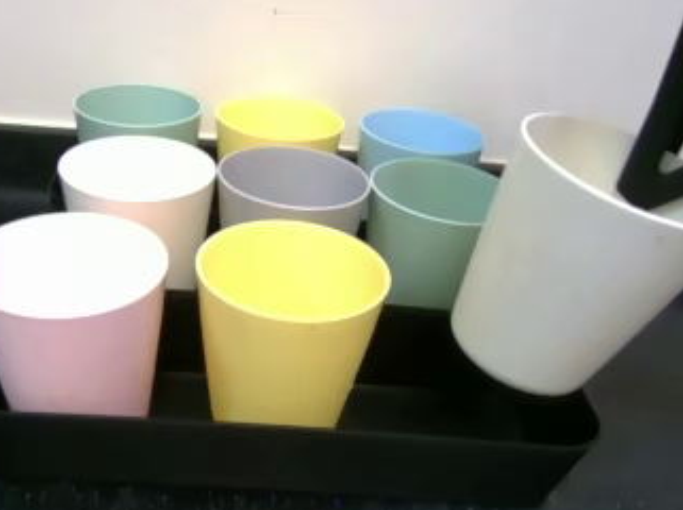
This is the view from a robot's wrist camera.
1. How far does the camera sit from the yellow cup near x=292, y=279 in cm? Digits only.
30.6
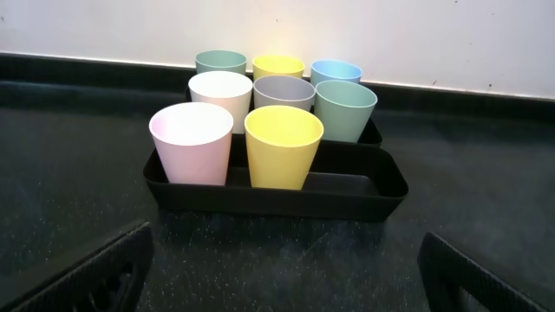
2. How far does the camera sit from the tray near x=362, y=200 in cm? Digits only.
27.2
